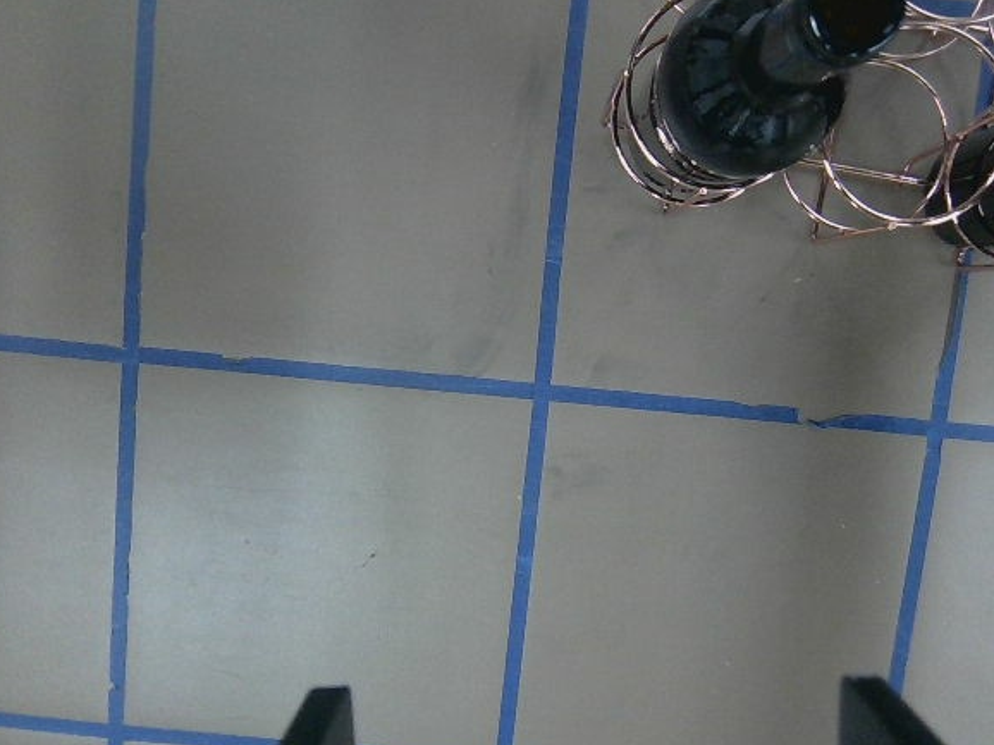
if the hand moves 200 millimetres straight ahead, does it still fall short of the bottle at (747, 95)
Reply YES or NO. NO
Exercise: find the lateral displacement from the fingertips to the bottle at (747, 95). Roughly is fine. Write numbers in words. right by sixty-three millimetres
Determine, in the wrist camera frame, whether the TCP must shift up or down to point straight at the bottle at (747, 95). up
